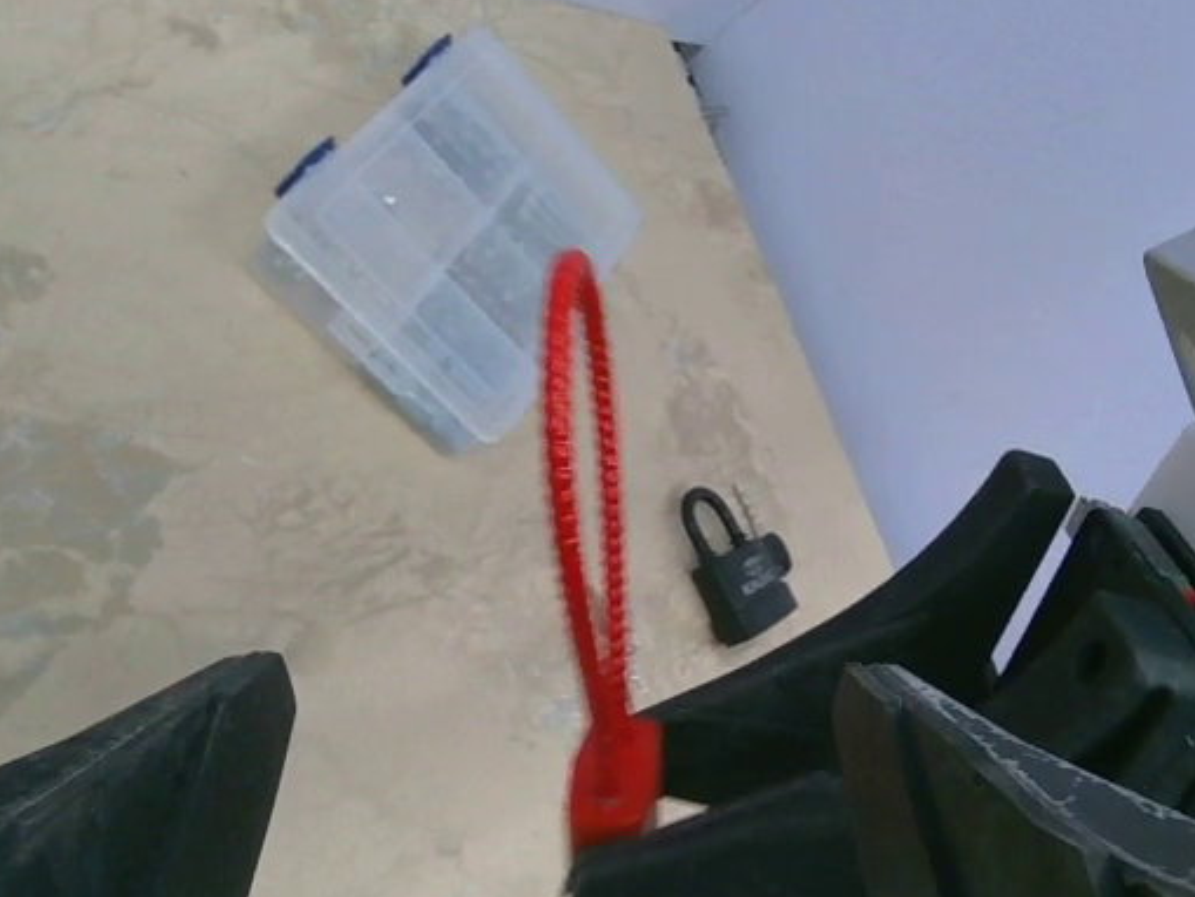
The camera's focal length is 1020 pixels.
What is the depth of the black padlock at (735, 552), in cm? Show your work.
Actual span ≈ 8.7 cm
Opposite edges: (712, 491), (764, 629)
Span in the image = √((764 − 712)² + (629 − 491)²) = 147 px
Distance = focal length × actual span ÷ span in the image = 1020 × 8.7 ÷ 147 = 60.4 cm
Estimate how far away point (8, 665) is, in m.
0.322
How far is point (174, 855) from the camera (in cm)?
10.8
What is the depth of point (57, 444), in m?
0.355
